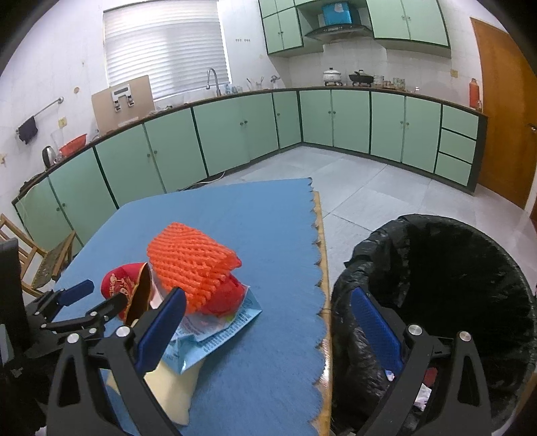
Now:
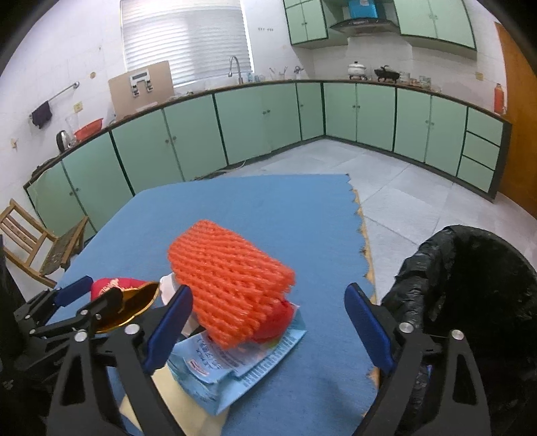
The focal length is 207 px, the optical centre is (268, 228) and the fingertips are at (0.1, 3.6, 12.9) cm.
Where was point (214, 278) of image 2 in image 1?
[179, 261]
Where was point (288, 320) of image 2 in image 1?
[240, 297]
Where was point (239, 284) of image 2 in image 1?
[195, 263]
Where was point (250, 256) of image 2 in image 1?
[204, 244]
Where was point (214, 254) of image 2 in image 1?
[180, 245]
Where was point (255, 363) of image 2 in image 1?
[214, 332]
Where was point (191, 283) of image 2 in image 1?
[162, 268]
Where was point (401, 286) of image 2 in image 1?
[348, 270]
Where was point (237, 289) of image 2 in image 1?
[193, 267]
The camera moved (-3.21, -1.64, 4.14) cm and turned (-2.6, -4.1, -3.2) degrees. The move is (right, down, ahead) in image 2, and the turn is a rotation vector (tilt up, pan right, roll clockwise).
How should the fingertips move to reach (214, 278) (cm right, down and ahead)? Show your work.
Same point in image 1: (179, 261)
Lens distortion: small
Corrected for the turn = (179, 261) rotated by (2.6, 4.1, 3.2) degrees = (195, 246)
Parallax in y = 246 - 278 = -32 px
Pixels from centre = 246 - 228 = 18 px
Depth = (focal length × move down - pixels from centre × move ahead) / parallax = (207 × (-1.64) - 18 × 4.14) / (-32) = (-339.48 - 74.52) / (-32) = -414 / (-32) = 12.9 cm
Right of the camera ≈ -3.5 cm
Down from the camera ≈ 3.3 cm
Offset = (right, down, depth) - fingertips = (-3.5, 3.3, 12.9) - (0.1, 3.6, 12.9) = (-3.6, -0.3, 0.0) cm
Between the fingers? maybe
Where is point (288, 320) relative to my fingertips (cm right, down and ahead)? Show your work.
Same point in image 1: (240, 297)
Lens distortion: too large to triangulate
Estimated depth ≈ 14.8 cm
Right of the camera ≈ 1.5 cm
Down from the camera ≈ 7.1 cm
Offset = (right, down, depth) - fingertips = (1.5, 7.1, 14.8) - (0.1, 3.6, 12.9) = (1.4, 3.5, 1.9) cm
Between the fingers? no
